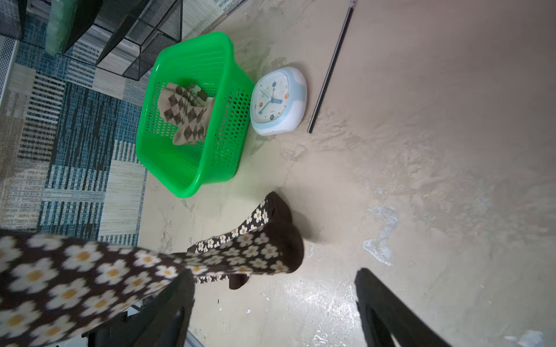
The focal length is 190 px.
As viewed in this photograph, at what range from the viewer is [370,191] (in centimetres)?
23.3

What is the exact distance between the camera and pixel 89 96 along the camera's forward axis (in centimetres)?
66.4

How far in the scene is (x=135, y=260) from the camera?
0.158 meters

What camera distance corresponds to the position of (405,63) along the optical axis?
0.740 feet

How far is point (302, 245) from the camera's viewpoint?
0.893 feet

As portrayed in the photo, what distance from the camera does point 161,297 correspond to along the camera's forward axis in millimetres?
75

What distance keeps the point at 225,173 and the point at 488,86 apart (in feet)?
1.160

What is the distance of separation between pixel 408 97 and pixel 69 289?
0.340 metres

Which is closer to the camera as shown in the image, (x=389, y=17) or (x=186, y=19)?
(x=389, y=17)

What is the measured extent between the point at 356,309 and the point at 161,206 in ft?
1.954

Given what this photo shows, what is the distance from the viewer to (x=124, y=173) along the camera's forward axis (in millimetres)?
739

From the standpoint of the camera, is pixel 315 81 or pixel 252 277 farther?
pixel 252 277

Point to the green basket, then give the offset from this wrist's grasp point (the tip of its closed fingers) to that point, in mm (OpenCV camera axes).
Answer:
(180, 174), offset (-199, -46, 317)

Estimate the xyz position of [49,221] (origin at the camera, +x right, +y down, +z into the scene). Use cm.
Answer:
(-69.1, 14.1, 59.9)

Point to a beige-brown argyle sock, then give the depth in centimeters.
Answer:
(186, 114), 46.4 centimeters

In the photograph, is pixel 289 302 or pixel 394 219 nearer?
pixel 394 219

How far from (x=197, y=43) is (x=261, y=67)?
124 mm

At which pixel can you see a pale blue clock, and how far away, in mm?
(278, 100), 305 mm

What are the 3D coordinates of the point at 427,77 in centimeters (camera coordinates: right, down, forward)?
(16.5, -9.5, 21.0)

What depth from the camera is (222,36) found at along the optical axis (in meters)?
0.307
